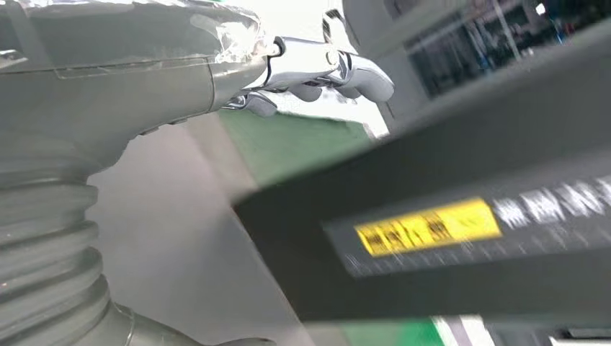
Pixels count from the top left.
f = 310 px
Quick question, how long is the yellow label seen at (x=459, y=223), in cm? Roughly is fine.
8 centimetres
